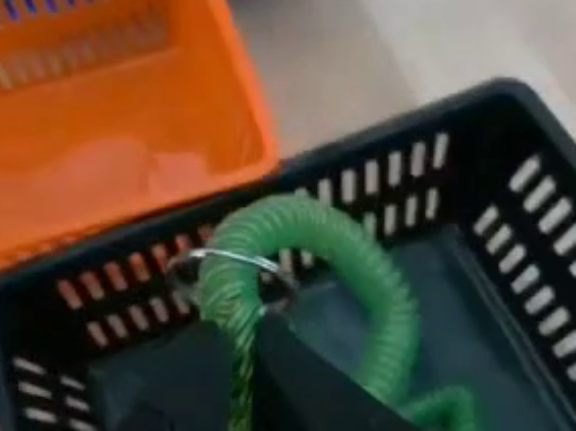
Q: Is the black basket at column 532, row 273 more distant from the camera than 26cm?
A: no
Q: Is point column 84, row 387 more distant from the camera than 40cm?
A: no
Q: Is point column 357, row 72 more distant from the camera than 40cm?
A: no
Q: Is point column 90, row 100 more distant from the camera than 60cm?
A: no
Q: Is point column 117, row 383 more distant from the camera than 10cm?
A: yes
Q: Is point column 7, row 368 more distant from the camera than 8cm?
A: yes
Q: Which of these two is further from the camera: point column 94, row 328, point column 330, row 72? Reply in plain English.
A: I think point column 330, row 72.
